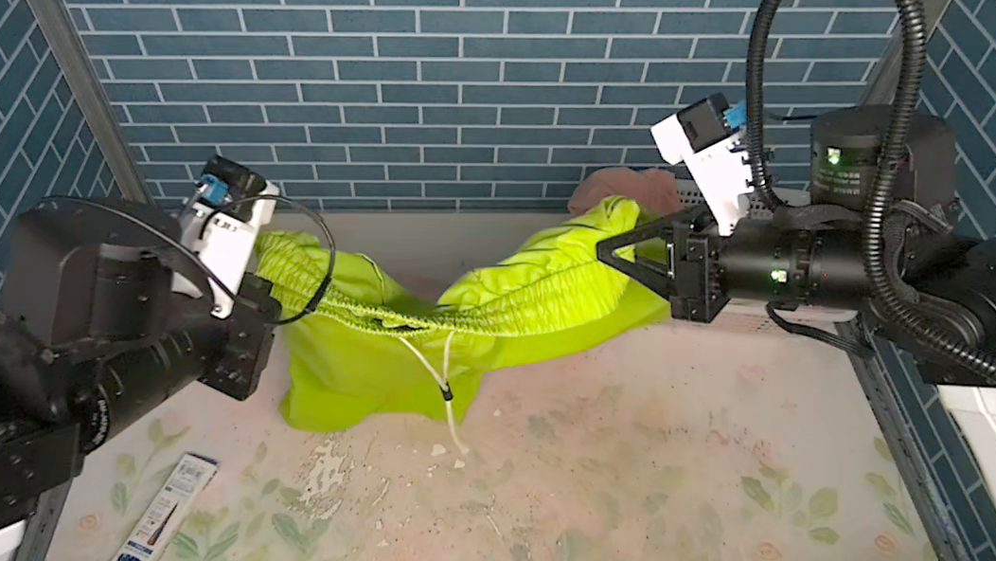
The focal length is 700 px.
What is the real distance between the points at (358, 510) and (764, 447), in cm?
56.0
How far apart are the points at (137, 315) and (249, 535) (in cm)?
63.0
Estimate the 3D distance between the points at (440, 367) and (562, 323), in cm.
12.9
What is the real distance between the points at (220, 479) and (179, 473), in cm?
5.2
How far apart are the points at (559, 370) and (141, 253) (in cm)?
79.1
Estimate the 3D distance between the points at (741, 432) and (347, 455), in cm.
55.1
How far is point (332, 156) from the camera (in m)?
1.195
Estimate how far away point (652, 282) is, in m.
0.527
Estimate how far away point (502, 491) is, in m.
0.923
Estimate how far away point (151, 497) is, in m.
0.907
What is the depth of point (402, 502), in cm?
90.8
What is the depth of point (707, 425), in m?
0.981
